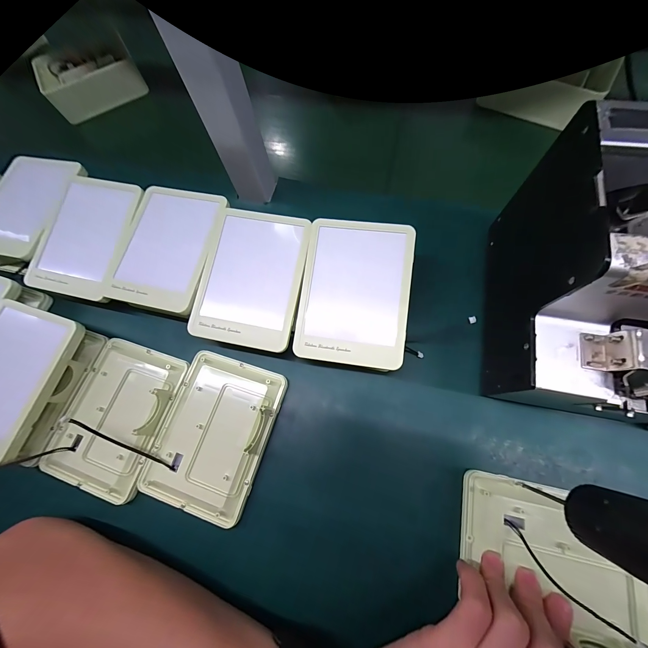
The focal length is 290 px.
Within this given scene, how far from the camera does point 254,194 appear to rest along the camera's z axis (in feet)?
1.153

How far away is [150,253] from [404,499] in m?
0.383

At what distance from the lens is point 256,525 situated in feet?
0.826

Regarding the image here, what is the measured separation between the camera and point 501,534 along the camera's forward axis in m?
0.221

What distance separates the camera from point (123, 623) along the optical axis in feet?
0.738

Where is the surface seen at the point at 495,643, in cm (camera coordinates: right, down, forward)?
(9.9, 18.5, 16.7)

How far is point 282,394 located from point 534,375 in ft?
0.671

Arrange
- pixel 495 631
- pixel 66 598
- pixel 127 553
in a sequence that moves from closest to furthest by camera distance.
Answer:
pixel 495 631, pixel 66 598, pixel 127 553

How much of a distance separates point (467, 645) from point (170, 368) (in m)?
0.298

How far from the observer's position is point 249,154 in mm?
301

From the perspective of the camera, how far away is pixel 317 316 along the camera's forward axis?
0.895 ft

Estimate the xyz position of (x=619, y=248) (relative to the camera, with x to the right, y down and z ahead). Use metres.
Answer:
(0.155, -0.040, 0.151)

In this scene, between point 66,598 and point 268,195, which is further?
point 268,195

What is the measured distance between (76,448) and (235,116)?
0.340m

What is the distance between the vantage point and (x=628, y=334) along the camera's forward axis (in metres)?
0.183

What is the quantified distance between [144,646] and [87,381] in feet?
0.740

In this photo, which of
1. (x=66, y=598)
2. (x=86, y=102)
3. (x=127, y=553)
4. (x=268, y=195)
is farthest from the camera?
(x=86, y=102)

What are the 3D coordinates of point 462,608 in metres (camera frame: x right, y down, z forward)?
(0.085, 0.174, 0.176)

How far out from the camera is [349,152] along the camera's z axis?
1.268 feet

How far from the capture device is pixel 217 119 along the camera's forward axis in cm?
26.8

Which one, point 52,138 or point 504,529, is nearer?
point 504,529

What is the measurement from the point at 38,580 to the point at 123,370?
6.25 inches
